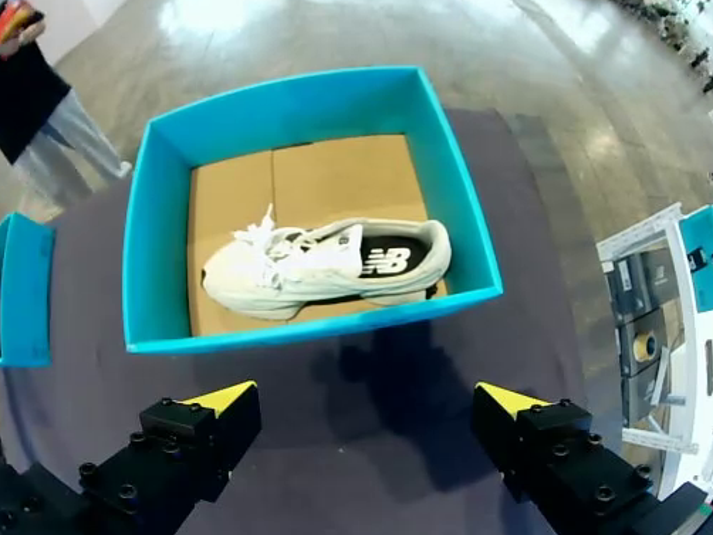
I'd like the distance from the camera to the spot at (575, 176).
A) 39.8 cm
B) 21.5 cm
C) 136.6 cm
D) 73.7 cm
C)

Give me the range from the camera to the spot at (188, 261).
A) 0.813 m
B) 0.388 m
B)

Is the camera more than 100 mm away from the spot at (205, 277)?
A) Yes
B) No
A)

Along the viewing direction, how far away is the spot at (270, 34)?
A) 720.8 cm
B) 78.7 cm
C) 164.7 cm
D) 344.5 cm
C)

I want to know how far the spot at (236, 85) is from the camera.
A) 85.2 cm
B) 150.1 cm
B)

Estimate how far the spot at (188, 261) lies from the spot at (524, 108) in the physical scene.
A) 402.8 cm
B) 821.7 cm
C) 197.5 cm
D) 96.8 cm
C)

